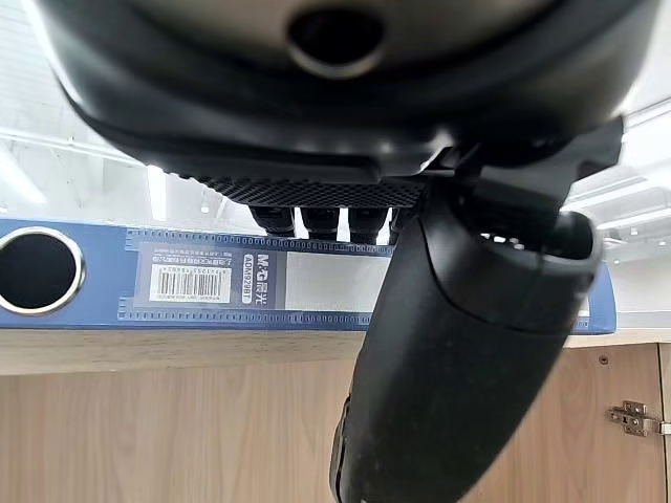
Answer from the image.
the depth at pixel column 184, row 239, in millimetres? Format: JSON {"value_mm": 108}
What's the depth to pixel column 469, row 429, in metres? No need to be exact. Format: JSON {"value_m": 0.07}
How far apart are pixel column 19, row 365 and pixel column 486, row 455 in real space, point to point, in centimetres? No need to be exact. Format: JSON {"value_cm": 16}
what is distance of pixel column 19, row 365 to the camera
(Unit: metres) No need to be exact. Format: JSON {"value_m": 0.12}
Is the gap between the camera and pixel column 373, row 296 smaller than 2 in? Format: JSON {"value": false}
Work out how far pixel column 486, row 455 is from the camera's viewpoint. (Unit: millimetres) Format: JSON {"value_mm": 73}
